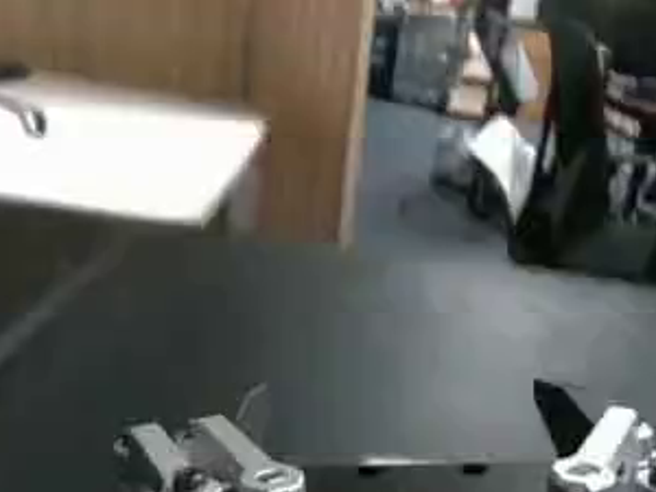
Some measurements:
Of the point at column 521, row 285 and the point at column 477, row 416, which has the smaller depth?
the point at column 477, row 416

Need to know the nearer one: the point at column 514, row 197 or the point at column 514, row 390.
the point at column 514, row 390

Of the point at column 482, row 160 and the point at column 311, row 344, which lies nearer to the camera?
the point at column 311, row 344

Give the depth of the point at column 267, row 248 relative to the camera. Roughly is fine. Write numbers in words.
fifty-seven centimetres

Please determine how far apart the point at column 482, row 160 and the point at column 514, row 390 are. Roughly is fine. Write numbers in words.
three hundred thirteen centimetres

